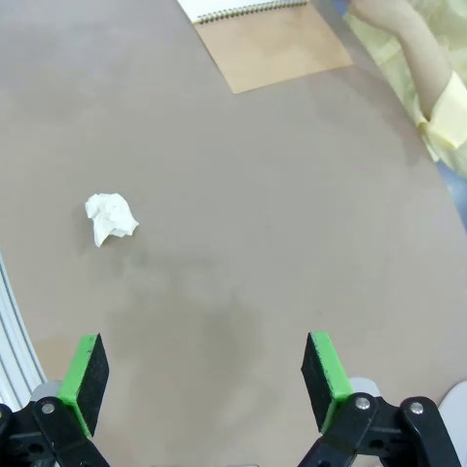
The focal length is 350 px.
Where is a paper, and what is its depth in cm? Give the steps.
Location: (110, 214)
Edges: (102, 193), (118, 236)
Apparent span = √((118 − 102)² + (236 − 193)²) = 46 px
Real span ≈ 5.0 cm
Distance from the camera = focal length × real span ÷ apparent span = 350 × 5.0 ÷ 46 = 38.0 cm
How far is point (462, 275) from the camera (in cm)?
42.0
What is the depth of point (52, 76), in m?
0.415
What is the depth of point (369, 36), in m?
0.499
